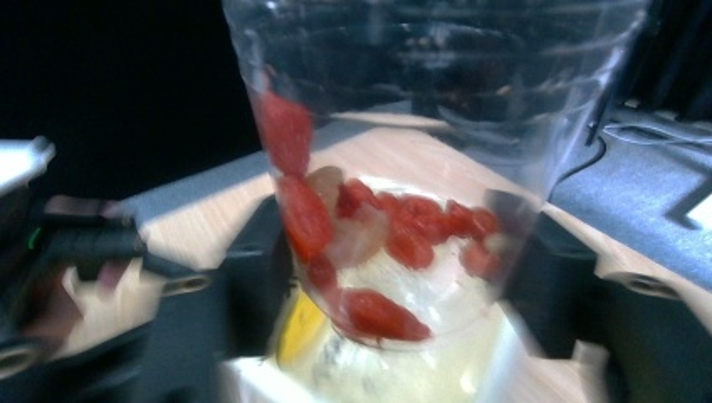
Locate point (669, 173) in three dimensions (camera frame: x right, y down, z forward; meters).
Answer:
(1.262, -0.110, 1.456)

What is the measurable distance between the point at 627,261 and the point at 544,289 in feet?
1.353

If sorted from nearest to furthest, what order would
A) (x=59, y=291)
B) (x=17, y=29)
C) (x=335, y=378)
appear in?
(x=59, y=291) → (x=335, y=378) → (x=17, y=29)

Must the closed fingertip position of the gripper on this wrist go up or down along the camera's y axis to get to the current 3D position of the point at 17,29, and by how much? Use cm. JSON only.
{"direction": "up", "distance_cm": 31.0}

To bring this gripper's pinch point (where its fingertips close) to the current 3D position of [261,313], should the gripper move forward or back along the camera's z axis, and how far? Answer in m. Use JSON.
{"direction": "back", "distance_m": 0.041}

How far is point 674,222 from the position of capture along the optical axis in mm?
1258

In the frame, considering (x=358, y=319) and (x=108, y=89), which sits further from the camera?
(x=108, y=89)

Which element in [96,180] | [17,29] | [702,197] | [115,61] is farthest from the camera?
[702,197]

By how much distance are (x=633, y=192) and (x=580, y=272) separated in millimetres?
1667

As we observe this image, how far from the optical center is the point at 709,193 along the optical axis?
1.350 m

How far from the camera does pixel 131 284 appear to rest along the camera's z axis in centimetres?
41.1

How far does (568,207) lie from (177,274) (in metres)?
1.446

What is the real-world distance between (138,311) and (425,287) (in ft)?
1.328

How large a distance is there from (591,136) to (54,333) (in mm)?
1708

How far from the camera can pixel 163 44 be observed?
825mm

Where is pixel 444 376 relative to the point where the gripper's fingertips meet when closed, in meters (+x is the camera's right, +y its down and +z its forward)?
(0.065, 0.139, 0.189)

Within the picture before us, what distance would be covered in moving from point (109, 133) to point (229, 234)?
56.4 centimetres

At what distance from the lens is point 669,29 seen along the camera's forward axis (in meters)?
1.623

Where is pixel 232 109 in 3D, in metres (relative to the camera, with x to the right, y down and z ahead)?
(-0.348, -0.259, 1.034)

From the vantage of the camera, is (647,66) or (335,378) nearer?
(335,378)

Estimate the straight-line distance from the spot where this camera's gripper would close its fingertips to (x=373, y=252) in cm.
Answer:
4.4

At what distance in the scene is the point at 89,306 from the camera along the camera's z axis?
0.391 meters

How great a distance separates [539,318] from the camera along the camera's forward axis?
0.075 m

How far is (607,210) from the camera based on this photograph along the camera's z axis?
1325mm

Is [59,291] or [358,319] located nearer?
[358,319]

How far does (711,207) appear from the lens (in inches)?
49.09

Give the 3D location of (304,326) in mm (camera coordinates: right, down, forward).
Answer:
(-43, 106, 308)
